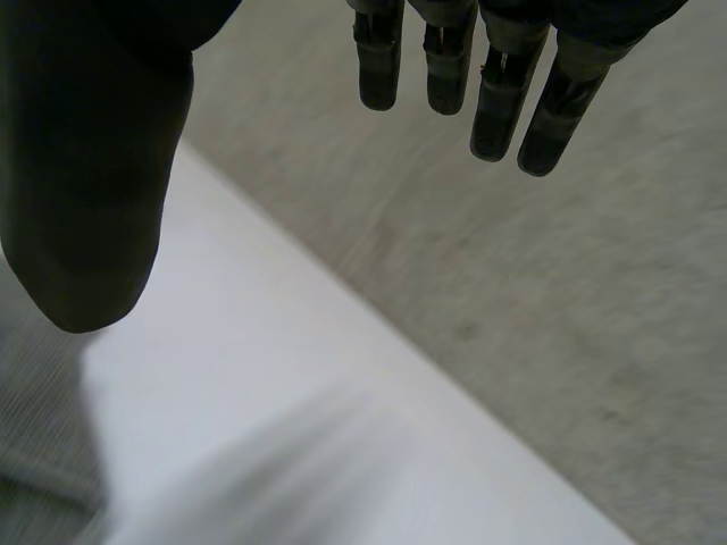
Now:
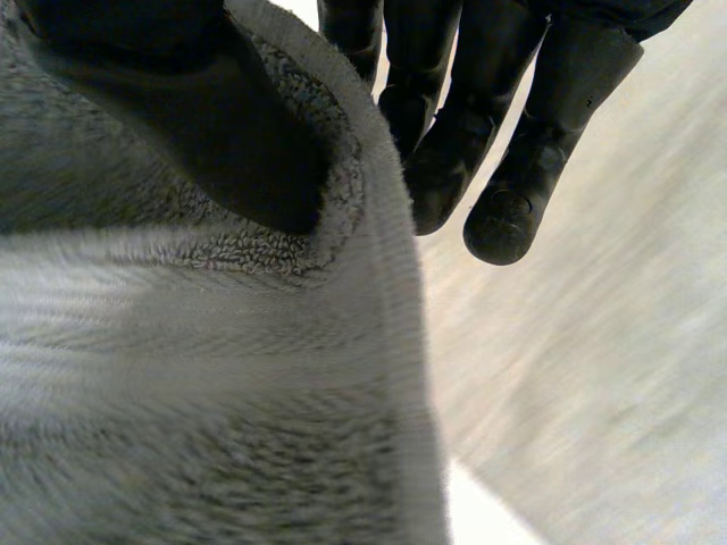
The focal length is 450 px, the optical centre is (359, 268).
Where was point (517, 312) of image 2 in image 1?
[379, 169]
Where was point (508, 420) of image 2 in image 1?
[370, 245]
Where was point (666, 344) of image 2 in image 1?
[467, 191]
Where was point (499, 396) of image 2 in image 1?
[365, 229]
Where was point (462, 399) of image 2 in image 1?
[342, 232]
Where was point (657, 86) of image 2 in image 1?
out of view
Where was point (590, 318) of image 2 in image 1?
[424, 173]
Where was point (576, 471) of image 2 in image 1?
[408, 274]
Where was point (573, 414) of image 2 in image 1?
[409, 239]
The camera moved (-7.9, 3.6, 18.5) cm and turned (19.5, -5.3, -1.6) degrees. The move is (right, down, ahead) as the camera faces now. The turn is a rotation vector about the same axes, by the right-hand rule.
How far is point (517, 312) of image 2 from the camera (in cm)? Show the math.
In image 1: (379, 169)
Lens distortion: small
Corrected for the turn = (379, 169) rotated by (-19.5, 5.3, 1.6) degrees = (421, 325)
Shift in x = 421 - 517 = -96 px
Pixels from centre = 421 - 359 = 62 px
Depth = (focal length × move right - pixels from centre × move ahead) / shift = (450 × (-7.9) - 62 × 18.5) / (-96) = (-3555 - 1147) / (-96) = -4702 / (-96) = 49.0 cm
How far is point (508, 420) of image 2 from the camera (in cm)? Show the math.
In image 1: (370, 245)
Lens distortion: small
Corrected for the turn = (370, 245) rotated by (-19.5, 5.3, 1.6) degrees = (412, 403)
Shift in x = 412 - 508 = -96 px
Pixels from centre = 412 - 359 = 53 px
Depth = (focal length × move right - pixels from centre × move ahead) / shift = (450 × (-7.9) - 53 × 18.5) / (-96) = (-3555 - 980.5) / (-96) = -4535.5 / (-96) = 47.2 cm
